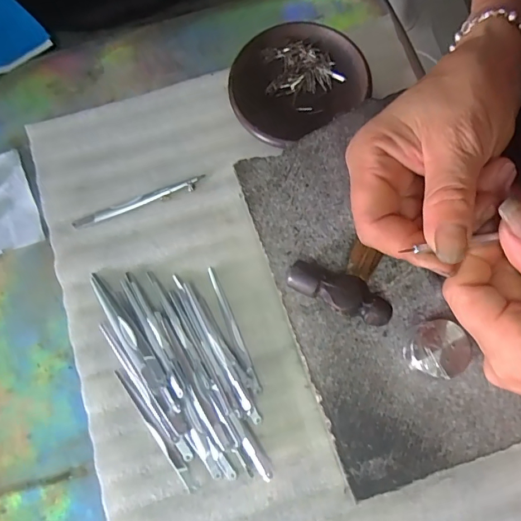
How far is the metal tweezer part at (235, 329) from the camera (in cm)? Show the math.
Edges: (209, 267), (257, 393)
Actual size parallel to the image plane ≈ 10.0 cm
Size in pixels = √((257 − 209)² + (393 − 267)²) = 135 px
Focal length ≈ 430 px
Distance from the camera = focal length × actual size / size in pixels = 430 × 10.0 / 135 = 31.9 cm
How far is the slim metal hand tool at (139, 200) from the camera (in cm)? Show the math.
Edges: (72, 224), (202, 178)
Actual size parallel to the image plane ≈ 10.9 cm
Size in pixels = √((202 − 72)² + (224 − 178)²) = 138 px
Distance from the camera = focal length × actual size / size in pixels = 430 × 10.9 / 138 = 34.0 cm
